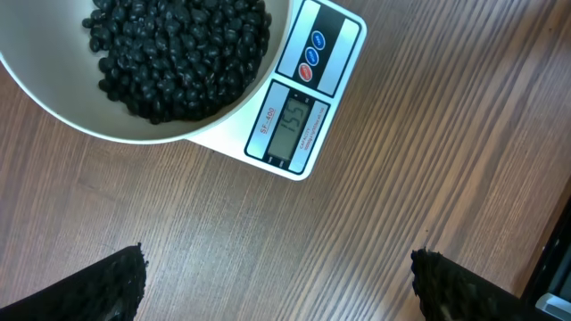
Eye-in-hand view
Distance between end-effector fingertips and the scale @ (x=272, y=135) in cm?
16.6cm
In the left-right direction, how far is the bowl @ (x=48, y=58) from the fingers in cm?
left 14.8cm
To point directly at the bowl, which way does the arm need to shift in the wrist camera view, upward or downward?
up
Robot, how far forward along the tool axis is the bowl from your fingertips in cm?
11.9cm
